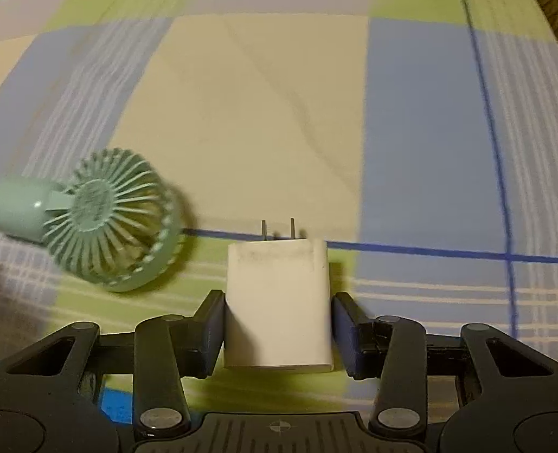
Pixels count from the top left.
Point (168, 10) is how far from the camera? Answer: 11.1 inches
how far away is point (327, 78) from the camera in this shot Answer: 9.2 inches
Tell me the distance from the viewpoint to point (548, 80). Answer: 8.7 inches
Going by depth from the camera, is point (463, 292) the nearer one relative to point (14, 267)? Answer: Yes
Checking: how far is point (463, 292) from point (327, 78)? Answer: 5.7 inches
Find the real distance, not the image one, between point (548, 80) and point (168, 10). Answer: 11.4 inches
